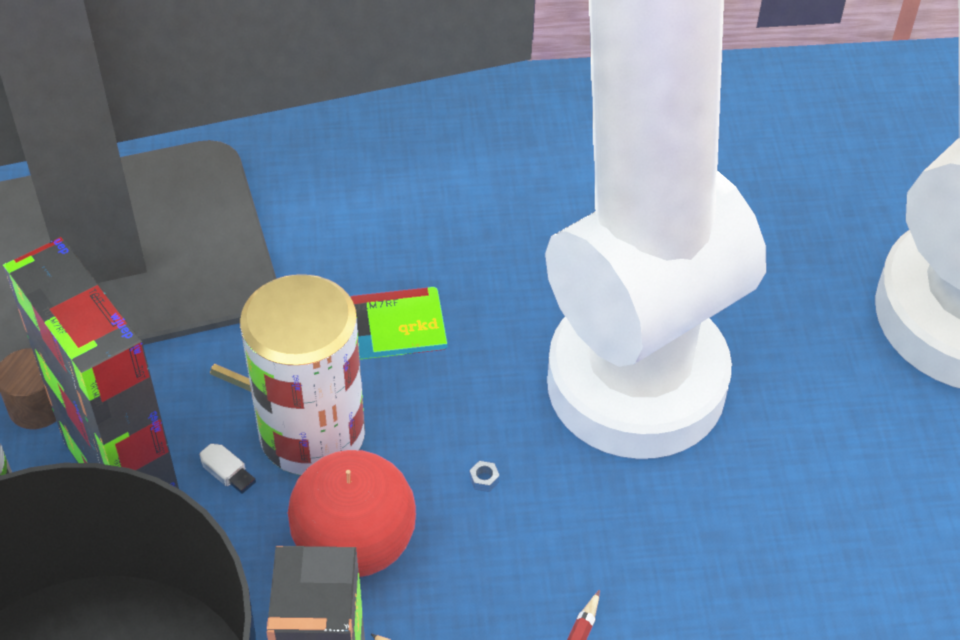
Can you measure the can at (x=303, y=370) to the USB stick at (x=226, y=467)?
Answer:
4.6 inches
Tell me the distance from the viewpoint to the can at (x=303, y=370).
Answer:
34.7 inches
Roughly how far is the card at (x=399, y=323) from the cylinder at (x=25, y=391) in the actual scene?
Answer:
9.6 inches
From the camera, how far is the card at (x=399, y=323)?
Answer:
41.2 inches
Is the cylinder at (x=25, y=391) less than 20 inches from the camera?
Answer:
no
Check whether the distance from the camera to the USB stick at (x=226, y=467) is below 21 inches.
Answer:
no
